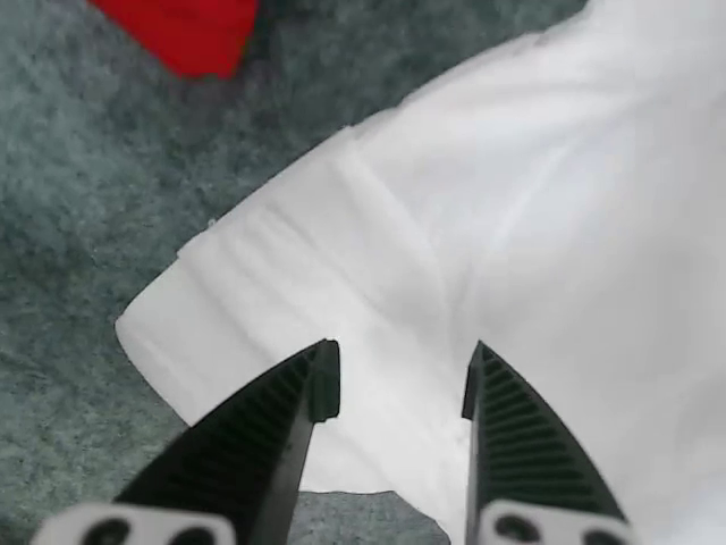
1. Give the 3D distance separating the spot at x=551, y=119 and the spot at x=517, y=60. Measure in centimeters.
approx 1.7 cm
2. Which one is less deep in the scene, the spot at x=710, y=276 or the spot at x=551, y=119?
Closer: the spot at x=551, y=119
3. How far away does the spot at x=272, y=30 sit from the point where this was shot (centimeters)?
I'd estimate 12.1 cm.
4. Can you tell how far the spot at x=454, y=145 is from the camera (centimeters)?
About 13.4 cm.
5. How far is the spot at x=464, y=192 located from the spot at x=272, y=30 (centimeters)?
Straight line: 6.3 cm.
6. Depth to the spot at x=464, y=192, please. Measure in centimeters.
14.0 cm, roughly.
